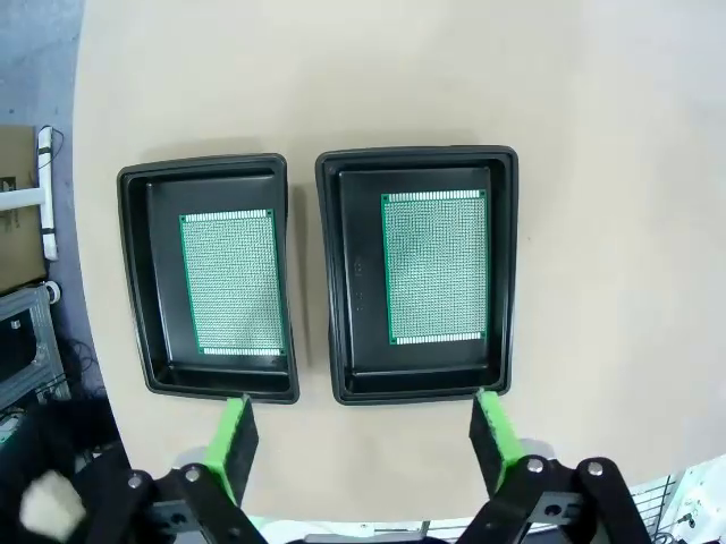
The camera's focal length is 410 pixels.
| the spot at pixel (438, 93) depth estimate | 27.9 cm |
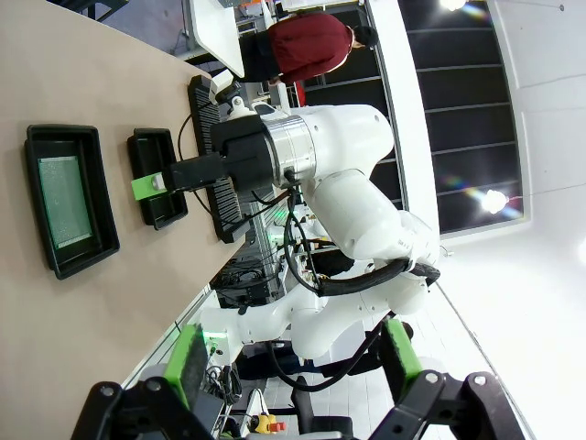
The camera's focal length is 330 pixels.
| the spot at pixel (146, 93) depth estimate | 68.8 cm |
